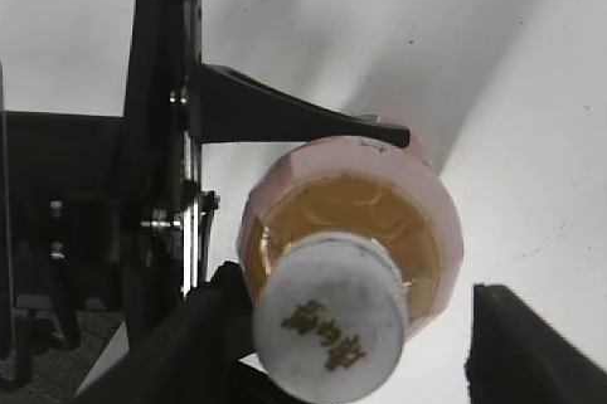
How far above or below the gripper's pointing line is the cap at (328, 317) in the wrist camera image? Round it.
1 cm up
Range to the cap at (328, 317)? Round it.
11 cm
